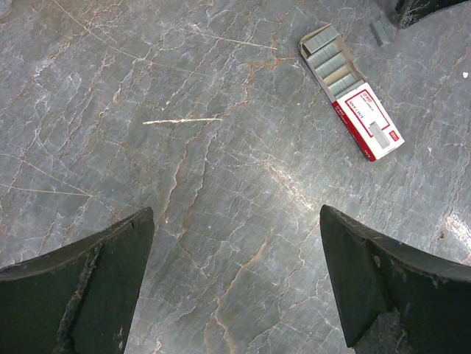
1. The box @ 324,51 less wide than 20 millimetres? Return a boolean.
false
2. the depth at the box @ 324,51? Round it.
0.28 metres
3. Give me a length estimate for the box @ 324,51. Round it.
0.14 metres
